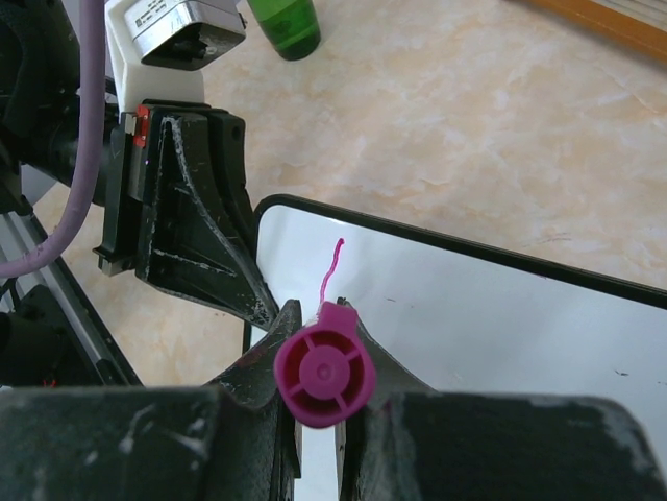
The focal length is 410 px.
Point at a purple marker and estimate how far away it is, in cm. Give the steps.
Location: (323, 365)
Opposite edges: (276, 380), (366, 351)
Span in pixels = sqrt((366 - 276)^2 + (380 - 351)^2) = 95 px
Physical span ≈ 1.7 cm
Distance from the camera = focal length * physical span / span in pixels = 410 * 1.7 / 95 = 7.3 cm
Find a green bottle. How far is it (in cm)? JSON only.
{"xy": [288, 21], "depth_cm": 46.1}
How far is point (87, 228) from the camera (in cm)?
50.0
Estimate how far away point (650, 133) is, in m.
0.312
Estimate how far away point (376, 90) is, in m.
0.434
